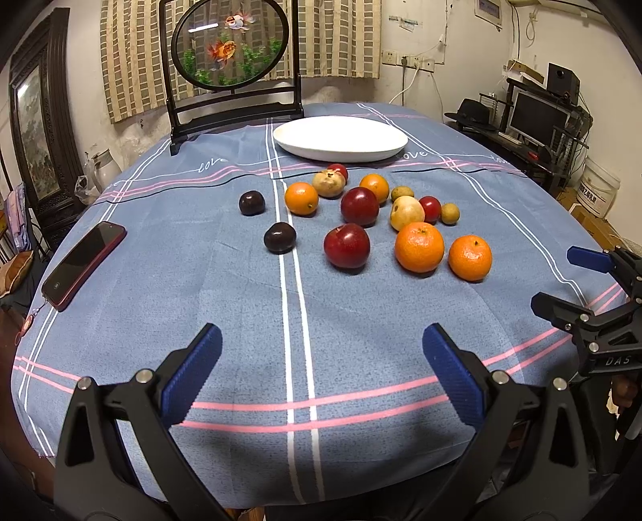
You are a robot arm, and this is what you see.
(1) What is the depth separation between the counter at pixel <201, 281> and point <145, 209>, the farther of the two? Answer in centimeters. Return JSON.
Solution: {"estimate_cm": 10.0}
